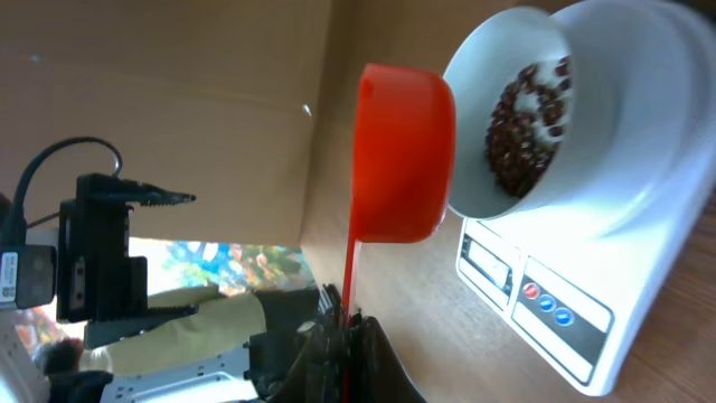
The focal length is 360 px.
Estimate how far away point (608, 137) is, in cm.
18.4
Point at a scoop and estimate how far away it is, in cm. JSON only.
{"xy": [404, 141], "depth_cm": 10.2}
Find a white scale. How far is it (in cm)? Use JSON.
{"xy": [571, 292], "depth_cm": 22.4}
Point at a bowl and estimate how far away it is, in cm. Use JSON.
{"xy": [518, 39], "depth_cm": 21.8}
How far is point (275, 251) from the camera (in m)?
2.805
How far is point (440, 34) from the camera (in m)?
0.428
